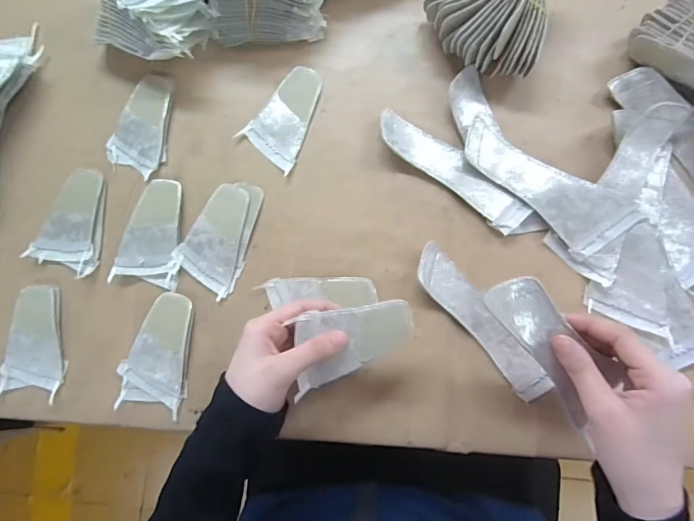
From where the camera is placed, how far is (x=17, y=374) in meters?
0.41

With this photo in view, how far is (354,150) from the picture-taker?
41.5cm

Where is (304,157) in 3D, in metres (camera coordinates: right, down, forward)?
(-0.041, -0.098, 0.418)

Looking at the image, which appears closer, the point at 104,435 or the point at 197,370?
the point at 197,370

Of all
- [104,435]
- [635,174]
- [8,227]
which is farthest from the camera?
[104,435]

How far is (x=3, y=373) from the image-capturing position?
1.348ft

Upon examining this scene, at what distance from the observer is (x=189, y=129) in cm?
42.9

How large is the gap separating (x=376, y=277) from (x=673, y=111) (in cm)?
28.8

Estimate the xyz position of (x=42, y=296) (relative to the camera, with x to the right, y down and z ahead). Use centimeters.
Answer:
(-28.6, 3.4, 41.4)

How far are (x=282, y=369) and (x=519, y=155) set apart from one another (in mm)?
275

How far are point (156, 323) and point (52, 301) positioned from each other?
0.11 m

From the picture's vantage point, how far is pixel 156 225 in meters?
0.42

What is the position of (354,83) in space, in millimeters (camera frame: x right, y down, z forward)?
(7, -170, 424)

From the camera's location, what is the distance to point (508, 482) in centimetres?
47.3

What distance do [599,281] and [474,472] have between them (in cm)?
25.9

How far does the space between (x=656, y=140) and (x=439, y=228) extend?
19.9 cm

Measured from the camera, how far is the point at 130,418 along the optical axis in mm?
399

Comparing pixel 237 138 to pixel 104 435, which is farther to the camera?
pixel 104 435

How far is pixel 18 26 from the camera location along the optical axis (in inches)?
17.74

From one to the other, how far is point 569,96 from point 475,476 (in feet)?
1.33

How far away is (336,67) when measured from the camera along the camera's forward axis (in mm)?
426

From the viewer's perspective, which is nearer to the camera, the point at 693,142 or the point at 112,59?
the point at 693,142

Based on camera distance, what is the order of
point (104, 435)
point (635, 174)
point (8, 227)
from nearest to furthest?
point (635, 174)
point (8, 227)
point (104, 435)
